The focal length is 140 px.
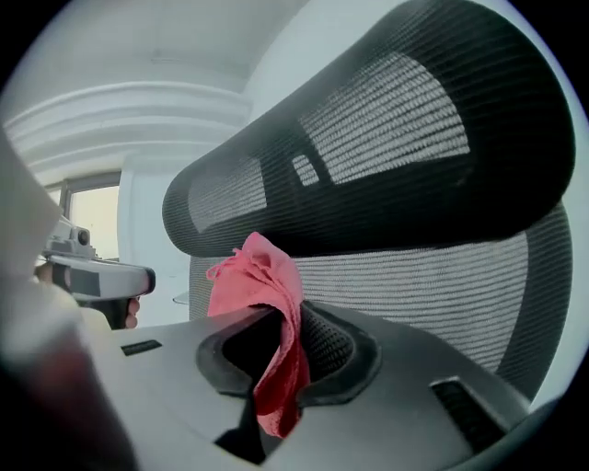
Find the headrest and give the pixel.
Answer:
(386, 157)

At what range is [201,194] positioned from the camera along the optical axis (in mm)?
163

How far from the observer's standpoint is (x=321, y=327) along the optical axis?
76 mm

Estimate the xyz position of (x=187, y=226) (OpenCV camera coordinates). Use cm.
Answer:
(-15.3, -1.0, 17.0)

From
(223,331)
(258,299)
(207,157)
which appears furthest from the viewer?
(207,157)

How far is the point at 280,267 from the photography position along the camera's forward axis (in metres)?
0.112

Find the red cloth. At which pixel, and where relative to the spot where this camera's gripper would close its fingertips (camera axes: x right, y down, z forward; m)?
(265, 282), offset (-0.017, -0.013, 0.004)

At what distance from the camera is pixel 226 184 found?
0.495ft

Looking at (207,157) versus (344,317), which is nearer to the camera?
(344,317)

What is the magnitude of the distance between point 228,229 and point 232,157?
0.088m

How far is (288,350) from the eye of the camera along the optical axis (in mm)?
92

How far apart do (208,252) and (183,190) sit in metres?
0.096

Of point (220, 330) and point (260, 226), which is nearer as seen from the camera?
point (220, 330)

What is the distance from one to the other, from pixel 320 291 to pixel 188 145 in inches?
63.11

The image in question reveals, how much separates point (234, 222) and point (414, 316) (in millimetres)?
196

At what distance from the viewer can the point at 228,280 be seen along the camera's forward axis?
121mm

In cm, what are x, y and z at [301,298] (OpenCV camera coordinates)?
(0.5, 5.2, 10.6)

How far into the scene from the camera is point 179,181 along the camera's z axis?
162 mm

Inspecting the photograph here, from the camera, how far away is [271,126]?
120mm
